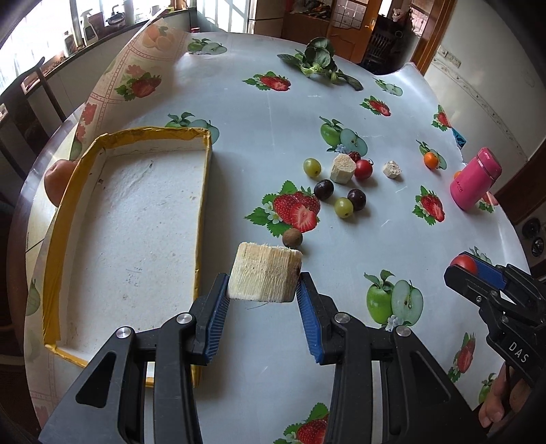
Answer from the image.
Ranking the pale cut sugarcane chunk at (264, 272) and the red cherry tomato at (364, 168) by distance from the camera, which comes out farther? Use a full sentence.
Between the pale cut sugarcane chunk at (264, 272) and the red cherry tomato at (364, 168), the object deeper in the scene is the red cherry tomato.
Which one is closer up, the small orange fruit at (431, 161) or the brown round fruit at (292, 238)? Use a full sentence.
Of the small orange fruit at (431, 161) and the brown round fruit at (292, 238), the lower depth value goes to the brown round fruit.
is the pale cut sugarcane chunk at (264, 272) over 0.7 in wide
Yes
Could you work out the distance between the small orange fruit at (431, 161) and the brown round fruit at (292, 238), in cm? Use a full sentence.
From the small orange fruit at (431, 161) to the brown round fruit at (292, 238) it is 35.7 cm.
